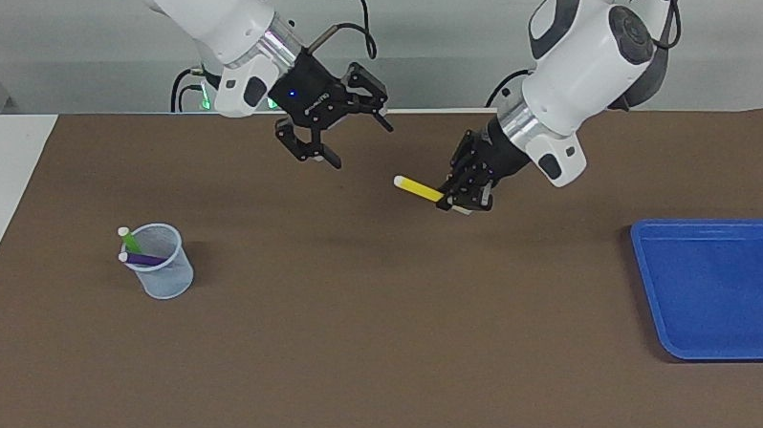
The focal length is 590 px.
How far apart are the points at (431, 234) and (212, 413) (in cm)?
46.6
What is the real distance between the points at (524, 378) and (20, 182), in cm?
99.3
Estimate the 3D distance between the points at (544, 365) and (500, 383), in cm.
7.7
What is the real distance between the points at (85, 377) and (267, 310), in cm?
28.6
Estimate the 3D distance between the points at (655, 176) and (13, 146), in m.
1.269
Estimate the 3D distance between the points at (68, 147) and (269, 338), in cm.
61.2
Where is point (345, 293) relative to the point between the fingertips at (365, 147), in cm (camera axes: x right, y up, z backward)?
-4.9, -22.4, -17.6
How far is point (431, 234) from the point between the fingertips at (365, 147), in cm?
29.9
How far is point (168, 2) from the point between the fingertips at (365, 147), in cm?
30.6
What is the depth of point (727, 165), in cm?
117.3
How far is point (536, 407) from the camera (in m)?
0.886
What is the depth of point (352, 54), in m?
1.907
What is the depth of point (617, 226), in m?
1.076
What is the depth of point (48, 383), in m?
0.894
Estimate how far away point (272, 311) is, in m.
0.967
